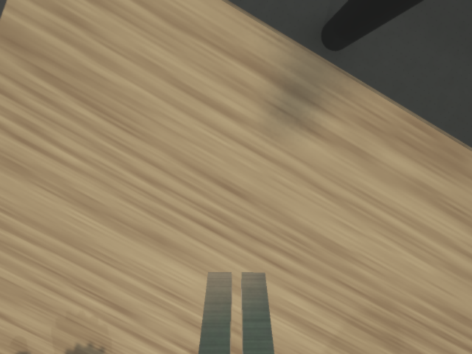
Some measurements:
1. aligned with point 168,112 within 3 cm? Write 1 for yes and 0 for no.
0
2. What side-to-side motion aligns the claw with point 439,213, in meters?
0.115 m to the right
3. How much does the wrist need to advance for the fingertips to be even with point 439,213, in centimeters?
around 5.7 cm
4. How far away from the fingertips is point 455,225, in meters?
around 0.137 m
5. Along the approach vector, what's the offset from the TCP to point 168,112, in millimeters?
around 74 mm
